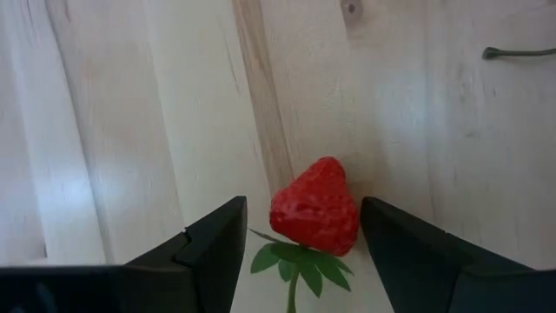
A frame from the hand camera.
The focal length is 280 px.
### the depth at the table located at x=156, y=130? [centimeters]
About 13.2 cm

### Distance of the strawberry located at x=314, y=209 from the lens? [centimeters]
About 8.7 cm

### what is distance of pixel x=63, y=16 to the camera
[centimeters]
About 14.4 cm

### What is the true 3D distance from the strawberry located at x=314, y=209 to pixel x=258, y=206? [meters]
About 0.039 m

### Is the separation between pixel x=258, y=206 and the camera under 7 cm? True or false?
False

